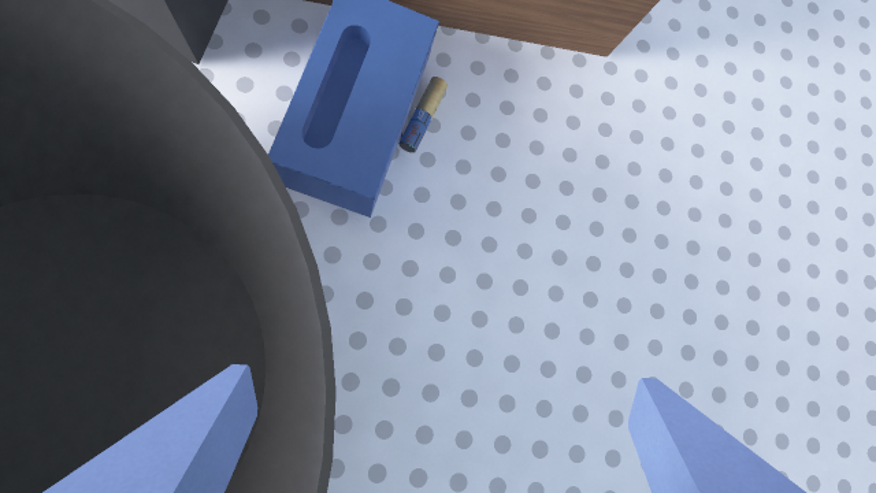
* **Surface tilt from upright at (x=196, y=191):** 22 degrees
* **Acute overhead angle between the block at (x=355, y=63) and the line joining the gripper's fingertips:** 74 degrees
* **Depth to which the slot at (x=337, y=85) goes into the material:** 1 cm
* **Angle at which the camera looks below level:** 76 degrees
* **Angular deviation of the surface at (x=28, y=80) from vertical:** 14 degrees
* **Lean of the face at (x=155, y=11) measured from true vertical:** 0 degrees
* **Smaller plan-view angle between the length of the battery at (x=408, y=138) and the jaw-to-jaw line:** 67 degrees
